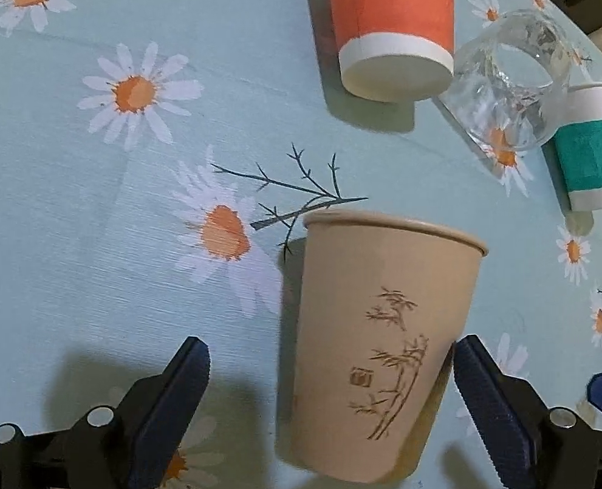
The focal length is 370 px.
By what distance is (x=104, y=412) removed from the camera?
2.94 inches

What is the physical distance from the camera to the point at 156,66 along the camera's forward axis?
0.15 meters

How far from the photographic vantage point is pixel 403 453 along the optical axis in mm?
114

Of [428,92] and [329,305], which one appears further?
[428,92]

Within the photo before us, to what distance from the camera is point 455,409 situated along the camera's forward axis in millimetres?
178

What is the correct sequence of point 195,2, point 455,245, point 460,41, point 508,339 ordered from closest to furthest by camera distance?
point 455,245, point 195,2, point 508,339, point 460,41

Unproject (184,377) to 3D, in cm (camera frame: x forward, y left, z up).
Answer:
(9.9, 3.4, -3.7)

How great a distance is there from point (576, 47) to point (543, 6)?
0.07 meters

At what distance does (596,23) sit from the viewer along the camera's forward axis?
29.47 inches

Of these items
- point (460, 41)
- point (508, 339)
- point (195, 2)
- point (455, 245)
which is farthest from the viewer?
point (460, 41)

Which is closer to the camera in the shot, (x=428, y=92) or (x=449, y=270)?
(x=449, y=270)

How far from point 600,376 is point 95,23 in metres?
0.32

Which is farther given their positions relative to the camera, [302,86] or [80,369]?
[302,86]

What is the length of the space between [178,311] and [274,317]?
4.0cm

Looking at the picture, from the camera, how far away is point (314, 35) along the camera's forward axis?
18.2 cm

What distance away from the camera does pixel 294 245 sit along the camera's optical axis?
0.533 feet

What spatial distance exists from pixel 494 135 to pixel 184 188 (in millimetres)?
193

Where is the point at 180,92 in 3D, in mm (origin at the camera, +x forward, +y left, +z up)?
(154, 56, 68)

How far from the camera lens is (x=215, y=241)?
5.96 inches

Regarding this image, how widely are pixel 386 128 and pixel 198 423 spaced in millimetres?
167

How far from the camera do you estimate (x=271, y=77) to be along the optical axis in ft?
0.56

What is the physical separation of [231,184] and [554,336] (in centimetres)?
23.2

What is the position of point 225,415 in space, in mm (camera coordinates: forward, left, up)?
(141, 32, -70)
